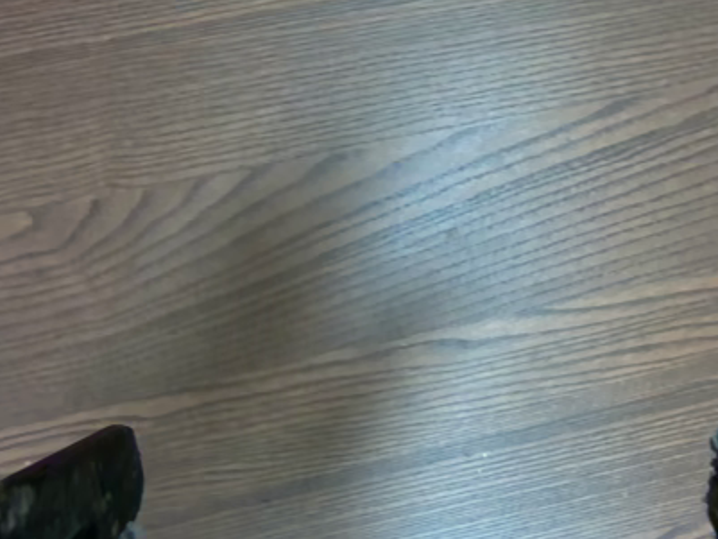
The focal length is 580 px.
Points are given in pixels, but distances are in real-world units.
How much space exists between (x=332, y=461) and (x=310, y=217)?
151 mm

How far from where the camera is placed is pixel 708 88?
0.345 meters

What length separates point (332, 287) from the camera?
1.189ft

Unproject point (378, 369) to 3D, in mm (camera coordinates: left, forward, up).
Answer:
(-13, 364, -62)

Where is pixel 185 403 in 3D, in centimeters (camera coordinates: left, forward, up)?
(10.3, 37.0, -8.1)

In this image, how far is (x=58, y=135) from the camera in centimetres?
36.4

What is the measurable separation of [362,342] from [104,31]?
23.9cm

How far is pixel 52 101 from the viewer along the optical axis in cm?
36.3

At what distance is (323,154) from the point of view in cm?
35.8

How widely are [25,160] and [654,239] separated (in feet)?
1.264

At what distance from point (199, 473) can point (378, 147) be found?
22.7 cm

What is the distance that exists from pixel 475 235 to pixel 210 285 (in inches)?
6.46

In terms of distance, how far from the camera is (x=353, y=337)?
1.193ft

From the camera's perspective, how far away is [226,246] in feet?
1.193

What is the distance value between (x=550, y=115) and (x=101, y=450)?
1.075 ft

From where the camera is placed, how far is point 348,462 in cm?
36.9

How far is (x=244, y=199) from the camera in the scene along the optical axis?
0.361 m

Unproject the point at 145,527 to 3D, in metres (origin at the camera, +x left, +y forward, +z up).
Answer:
(0.128, 0.376, -0.157)
